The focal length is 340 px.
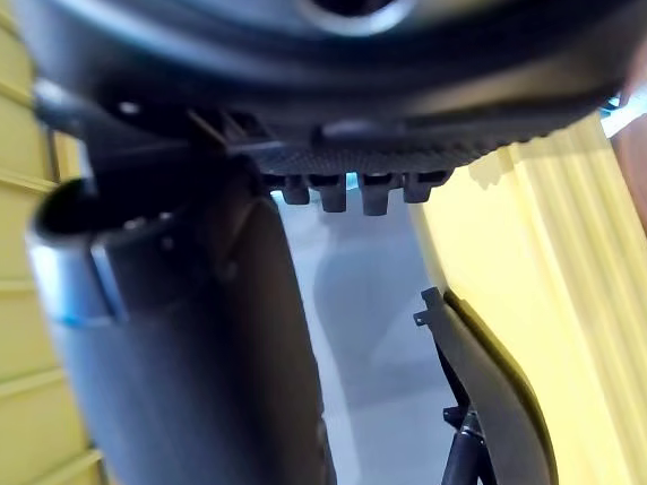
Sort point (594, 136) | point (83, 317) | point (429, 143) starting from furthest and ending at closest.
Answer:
point (594, 136), point (429, 143), point (83, 317)

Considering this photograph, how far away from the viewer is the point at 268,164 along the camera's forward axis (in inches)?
2.56

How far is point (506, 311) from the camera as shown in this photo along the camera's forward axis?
0.163m

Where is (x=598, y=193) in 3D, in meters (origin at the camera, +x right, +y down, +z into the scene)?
(0.083, -0.015, 0.104)

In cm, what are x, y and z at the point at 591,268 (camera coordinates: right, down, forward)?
(8.8, 0.9, 11.3)

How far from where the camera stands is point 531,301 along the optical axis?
146 mm

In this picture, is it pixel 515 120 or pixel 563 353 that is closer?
pixel 515 120

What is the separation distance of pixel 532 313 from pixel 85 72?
168mm

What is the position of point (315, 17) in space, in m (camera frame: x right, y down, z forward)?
(-0.001, -0.035, 0.053)

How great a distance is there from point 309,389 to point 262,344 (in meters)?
0.017

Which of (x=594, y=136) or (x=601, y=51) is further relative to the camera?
(x=594, y=136)

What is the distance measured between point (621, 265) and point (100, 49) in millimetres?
144

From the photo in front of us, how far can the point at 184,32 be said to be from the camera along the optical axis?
0.181 ft

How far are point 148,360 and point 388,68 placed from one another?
57 millimetres

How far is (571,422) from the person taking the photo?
0.153 metres

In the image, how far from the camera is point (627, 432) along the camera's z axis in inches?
4.89

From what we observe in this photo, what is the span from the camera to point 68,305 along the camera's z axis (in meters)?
0.043

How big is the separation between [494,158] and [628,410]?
0.110 metres

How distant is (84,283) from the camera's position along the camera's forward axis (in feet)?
0.141

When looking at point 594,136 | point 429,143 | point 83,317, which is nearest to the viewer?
point 83,317

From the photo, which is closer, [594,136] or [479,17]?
[479,17]

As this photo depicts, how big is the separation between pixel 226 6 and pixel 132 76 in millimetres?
19

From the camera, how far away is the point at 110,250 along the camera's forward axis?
0.139 feet
